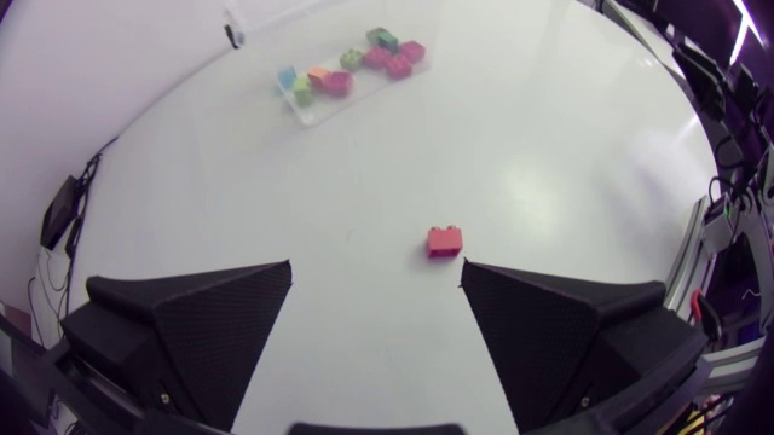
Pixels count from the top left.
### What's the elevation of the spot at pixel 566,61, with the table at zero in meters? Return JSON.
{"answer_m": 0.000}

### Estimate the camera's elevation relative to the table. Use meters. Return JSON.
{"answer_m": 0.273}

